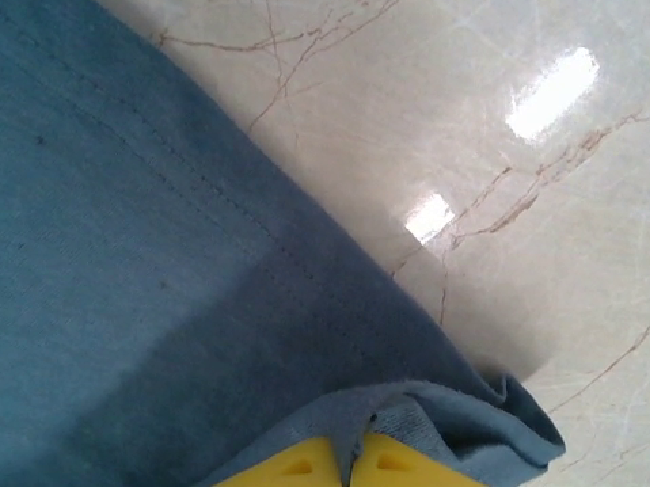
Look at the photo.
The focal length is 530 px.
- How far is the surface at (634, 464) from where the picture was taken (millimetres)?
- Looks like 162 millimetres.
- Tell me how far into the scene the surface at (68, 52) sits, measured from the camera. (in millimetres)
- About 92 millimetres.
- Would you say the surface at (504, 300) sits under 200 millimetres away from the camera? Write 1 for yes and 0 for no.
- 1
- Tell me the distance from the viewpoint to the surface at (145, 452). (in millimetres)
- I'd estimate 138 millimetres.
- How far away from the viewer does the surface at (174, 297) sit (millimetres)?
- About 118 millimetres.
- Give me the range from the camera to the surface at (521, 271). (in millimetres)
- 122 millimetres from the camera.
